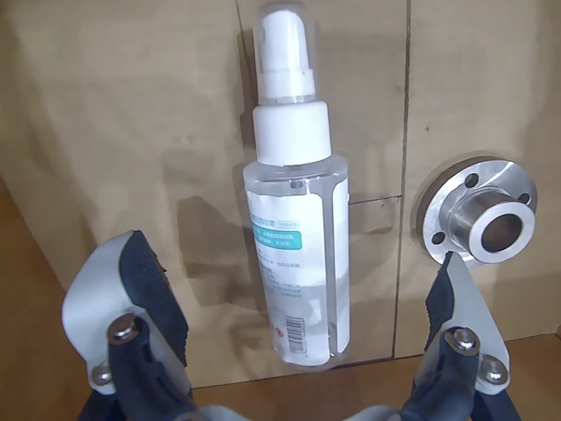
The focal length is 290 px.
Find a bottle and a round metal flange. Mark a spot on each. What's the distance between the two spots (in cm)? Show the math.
Bottle: at (296, 183), depth ≈ 10.2 cm
Round metal flange: at (480, 212), depth ≈ 13.3 cm
Offset across the image ≈ 8.5 cm
Depth offset = 13.3 - 10.2 = 3.1 cm
Total distance = √(offset across the image² + depth offset²) = √(8.5² + 3.1²) = 9.0 cm
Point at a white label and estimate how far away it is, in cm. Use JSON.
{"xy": [301, 232], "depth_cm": 10.9}
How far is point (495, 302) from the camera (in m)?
0.181
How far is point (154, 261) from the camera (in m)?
0.112
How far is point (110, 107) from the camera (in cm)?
12.1
